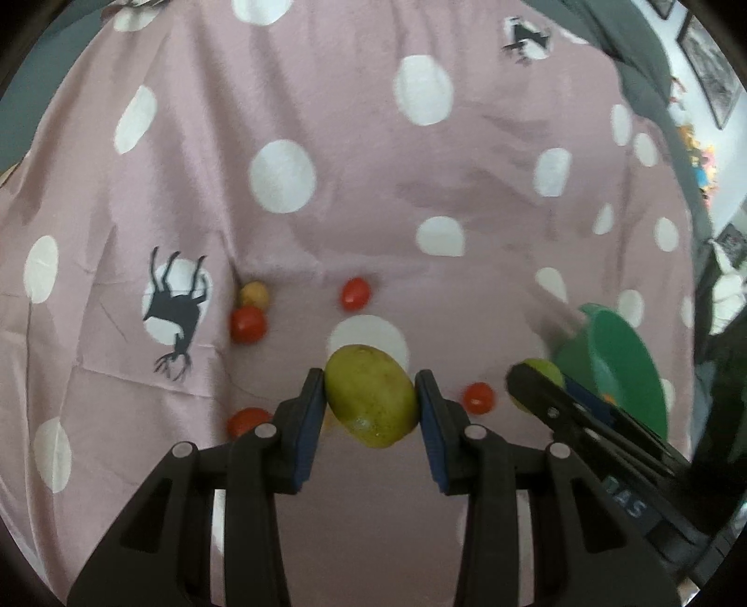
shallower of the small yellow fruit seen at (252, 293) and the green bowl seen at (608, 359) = small yellow fruit
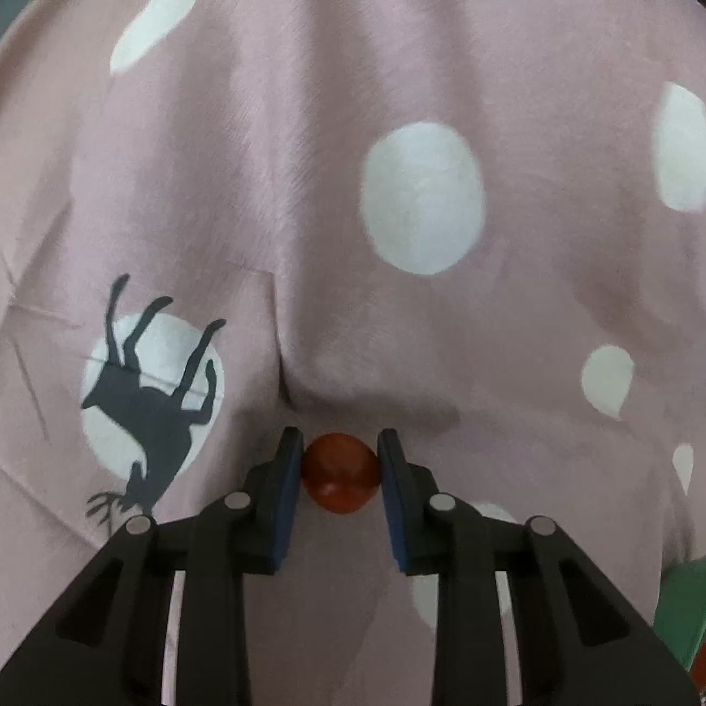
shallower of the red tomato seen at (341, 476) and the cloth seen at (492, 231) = red tomato
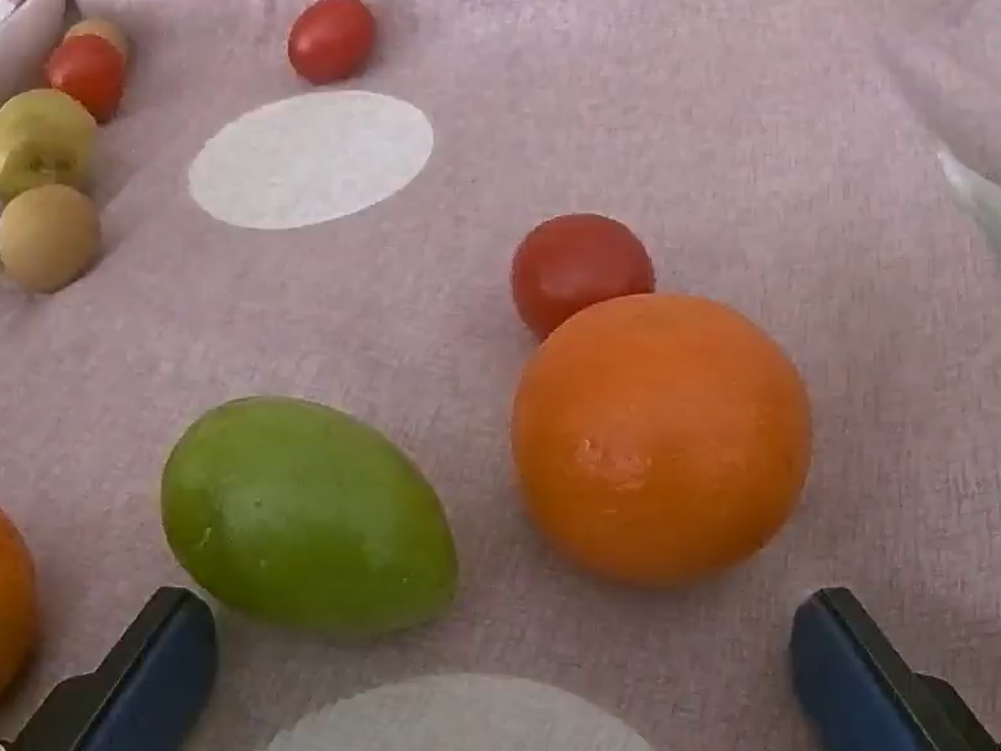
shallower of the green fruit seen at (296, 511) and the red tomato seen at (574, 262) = green fruit
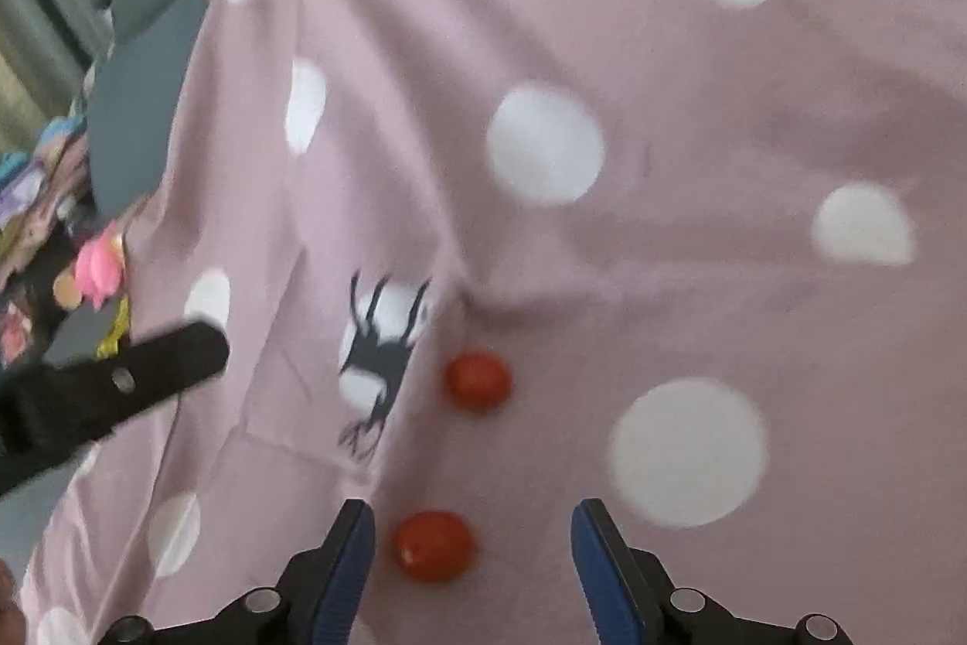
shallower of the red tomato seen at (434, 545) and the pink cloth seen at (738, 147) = red tomato
